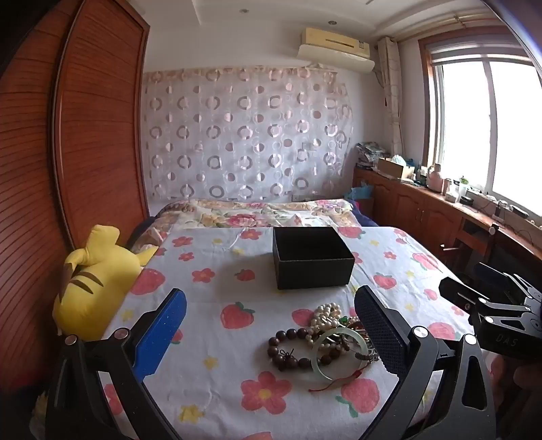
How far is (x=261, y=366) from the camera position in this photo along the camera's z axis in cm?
20.7

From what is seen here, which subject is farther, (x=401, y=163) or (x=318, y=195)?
(x=318, y=195)

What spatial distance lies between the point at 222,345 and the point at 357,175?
7.758 ft

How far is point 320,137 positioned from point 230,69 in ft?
4.035

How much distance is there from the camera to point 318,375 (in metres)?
0.193

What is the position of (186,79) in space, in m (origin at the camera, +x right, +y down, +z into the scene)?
(-0.873, -1.560, 1.602)

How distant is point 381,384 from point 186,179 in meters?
2.273

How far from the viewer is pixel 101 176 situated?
0.706 metres

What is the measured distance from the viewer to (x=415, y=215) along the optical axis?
139.0 centimetres

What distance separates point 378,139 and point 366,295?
268.0cm

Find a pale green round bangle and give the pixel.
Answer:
(339, 353)

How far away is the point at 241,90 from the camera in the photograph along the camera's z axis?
1.760 metres

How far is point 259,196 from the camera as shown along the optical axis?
2.274m

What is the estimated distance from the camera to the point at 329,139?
6.835 feet

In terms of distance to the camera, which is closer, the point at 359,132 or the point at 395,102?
the point at 395,102

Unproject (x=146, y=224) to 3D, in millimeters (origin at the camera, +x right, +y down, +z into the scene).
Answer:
(-770, -36, 1126)

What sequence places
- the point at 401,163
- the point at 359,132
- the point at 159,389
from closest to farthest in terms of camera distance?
the point at 159,389 → the point at 401,163 → the point at 359,132

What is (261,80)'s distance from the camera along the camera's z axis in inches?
68.43
